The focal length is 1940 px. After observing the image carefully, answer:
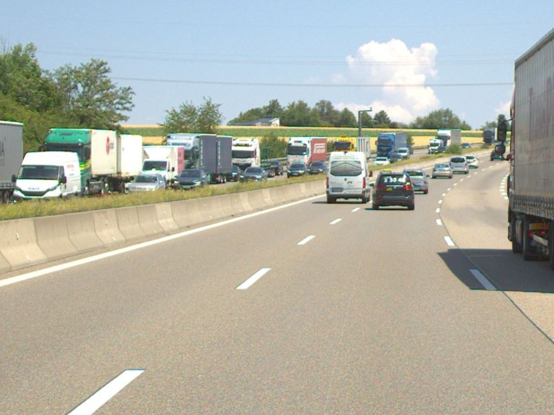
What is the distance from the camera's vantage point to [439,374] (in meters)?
15.5

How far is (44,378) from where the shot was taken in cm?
1511

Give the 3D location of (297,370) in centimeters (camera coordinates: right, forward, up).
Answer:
(17, 1583, -132)

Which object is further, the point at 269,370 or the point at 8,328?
the point at 8,328

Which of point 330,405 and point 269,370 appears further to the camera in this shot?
point 269,370

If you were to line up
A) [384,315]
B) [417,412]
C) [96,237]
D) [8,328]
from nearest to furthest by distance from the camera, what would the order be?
[417,412] → [8,328] → [384,315] → [96,237]

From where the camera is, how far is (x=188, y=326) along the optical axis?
804 inches

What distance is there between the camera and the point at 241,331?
19.6 meters

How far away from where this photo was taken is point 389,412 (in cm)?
1299

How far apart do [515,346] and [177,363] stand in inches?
140

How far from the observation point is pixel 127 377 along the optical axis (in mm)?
15257

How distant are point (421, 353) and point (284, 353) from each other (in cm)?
124

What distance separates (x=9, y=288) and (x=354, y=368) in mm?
12112

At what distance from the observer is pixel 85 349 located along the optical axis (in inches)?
700

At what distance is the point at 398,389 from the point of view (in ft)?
47.4

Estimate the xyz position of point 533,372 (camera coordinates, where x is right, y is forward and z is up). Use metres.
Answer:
(2.10, 15.78, -1.35)

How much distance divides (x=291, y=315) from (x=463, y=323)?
2245 millimetres

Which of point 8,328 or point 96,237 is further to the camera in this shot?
point 96,237

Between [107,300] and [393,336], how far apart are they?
6.18m

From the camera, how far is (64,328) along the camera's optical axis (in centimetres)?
2016

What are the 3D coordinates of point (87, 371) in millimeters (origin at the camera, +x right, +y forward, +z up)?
(-1524, 15746, -1314)

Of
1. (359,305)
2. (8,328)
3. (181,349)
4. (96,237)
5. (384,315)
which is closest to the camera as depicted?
(181,349)

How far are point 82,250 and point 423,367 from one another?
2196 centimetres
